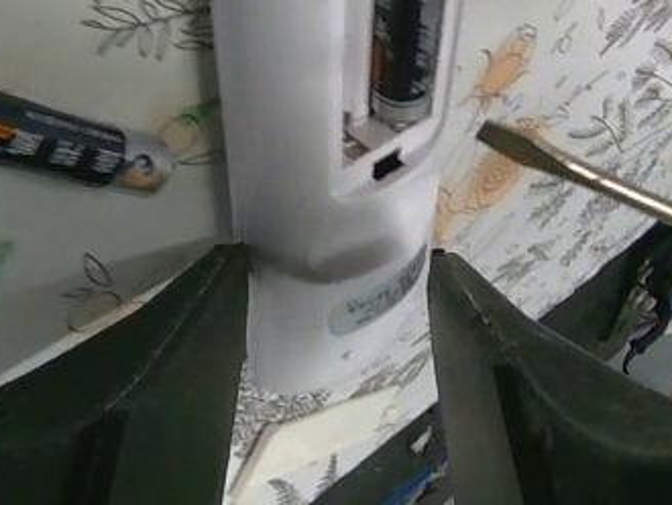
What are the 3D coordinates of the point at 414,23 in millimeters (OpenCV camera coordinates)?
(12, -35, 118)

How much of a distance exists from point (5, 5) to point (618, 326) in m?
0.380

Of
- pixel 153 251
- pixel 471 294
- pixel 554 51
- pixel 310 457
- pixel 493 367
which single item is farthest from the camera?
pixel 310 457

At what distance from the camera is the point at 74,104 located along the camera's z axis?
0.112 metres

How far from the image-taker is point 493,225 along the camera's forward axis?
0.239m

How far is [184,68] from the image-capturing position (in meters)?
0.122

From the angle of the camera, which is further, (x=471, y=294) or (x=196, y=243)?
(x=196, y=243)

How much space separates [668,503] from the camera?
0.048 meters

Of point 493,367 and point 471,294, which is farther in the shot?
point 471,294

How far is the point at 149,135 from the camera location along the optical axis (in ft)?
0.408

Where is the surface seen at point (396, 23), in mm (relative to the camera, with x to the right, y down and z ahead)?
(9, -34, 117)

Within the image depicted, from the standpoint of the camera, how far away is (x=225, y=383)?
125 millimetres

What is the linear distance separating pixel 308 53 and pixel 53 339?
69mm

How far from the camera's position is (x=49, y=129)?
0.336 ft

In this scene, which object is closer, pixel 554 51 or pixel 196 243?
pixel 196 243

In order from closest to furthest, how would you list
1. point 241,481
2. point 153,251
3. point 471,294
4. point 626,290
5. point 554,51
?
point 471,294, point 153,251, point 554,51, point 241,481, point 626,290

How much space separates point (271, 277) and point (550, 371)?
7.0 cm

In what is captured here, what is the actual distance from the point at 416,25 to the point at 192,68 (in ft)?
0.116

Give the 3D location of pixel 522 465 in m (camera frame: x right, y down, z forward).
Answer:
(0.017, 0.019, 0.075)

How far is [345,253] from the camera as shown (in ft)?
0.474

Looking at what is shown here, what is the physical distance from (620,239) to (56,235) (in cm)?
26.9

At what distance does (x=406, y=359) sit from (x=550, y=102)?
3.64 inches

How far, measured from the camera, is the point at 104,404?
3.08 inches
